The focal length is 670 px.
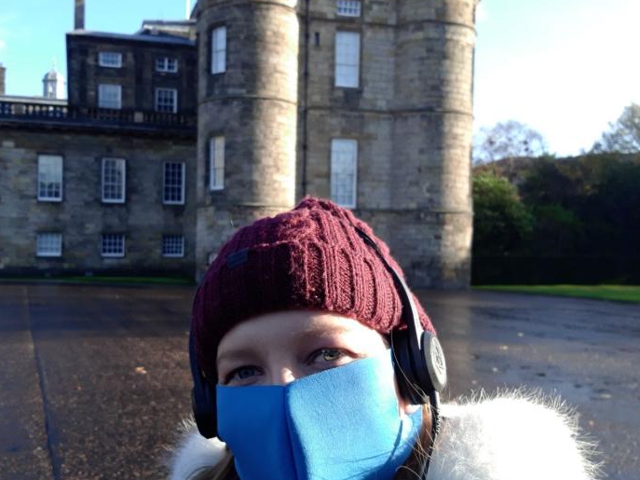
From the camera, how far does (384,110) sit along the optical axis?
3001 cm

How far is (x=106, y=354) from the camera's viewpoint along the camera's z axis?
963 centimetres

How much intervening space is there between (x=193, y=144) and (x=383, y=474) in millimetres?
33694

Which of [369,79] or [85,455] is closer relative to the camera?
[85,455]

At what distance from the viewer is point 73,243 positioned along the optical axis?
3221cm

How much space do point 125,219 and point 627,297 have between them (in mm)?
22372

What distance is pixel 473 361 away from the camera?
9.97 metres

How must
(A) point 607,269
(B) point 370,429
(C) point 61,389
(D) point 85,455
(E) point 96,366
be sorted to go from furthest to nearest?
(A) point 607,269
(E) point 96,366
(C) point 61,389
(D) point 85,455
(B) point 370,429

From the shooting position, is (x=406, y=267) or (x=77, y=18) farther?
(x=77, y=18)

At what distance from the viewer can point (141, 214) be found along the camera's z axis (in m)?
33.1

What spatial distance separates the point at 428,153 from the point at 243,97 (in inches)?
327

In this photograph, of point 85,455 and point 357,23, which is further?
point 357,23

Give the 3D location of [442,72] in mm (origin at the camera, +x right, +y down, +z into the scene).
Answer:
(5133, -7037, 28832)

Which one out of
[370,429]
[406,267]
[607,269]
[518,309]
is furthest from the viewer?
[607,269]

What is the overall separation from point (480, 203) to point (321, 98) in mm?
11916

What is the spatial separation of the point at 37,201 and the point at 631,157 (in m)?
35.7

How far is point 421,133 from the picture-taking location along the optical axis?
29.0 meters

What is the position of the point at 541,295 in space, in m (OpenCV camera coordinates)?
(8.38, 2.13, 26.24)

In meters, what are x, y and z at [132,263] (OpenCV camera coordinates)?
(-9.27, 1.15, 32.81)

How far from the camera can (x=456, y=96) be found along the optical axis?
2894cm

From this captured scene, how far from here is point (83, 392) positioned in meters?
7.13

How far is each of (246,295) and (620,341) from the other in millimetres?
12888

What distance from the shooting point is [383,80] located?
30.0 m
